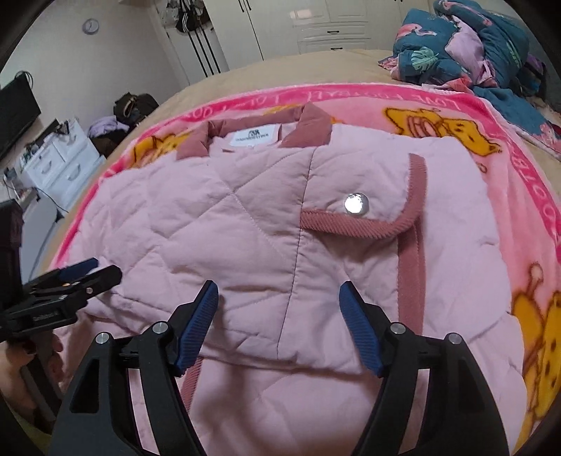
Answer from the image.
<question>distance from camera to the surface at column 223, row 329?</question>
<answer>11 centimeters</answer>
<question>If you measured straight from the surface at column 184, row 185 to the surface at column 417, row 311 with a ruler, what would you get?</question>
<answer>18 centimeters</answer>
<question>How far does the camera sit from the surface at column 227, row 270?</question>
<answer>12 centimeters</answer>
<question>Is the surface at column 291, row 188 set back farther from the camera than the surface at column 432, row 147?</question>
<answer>No</answer>
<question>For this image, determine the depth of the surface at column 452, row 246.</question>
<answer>10 centimeters</answer>
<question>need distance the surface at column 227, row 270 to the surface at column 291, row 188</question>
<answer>6 centimeters</answer>
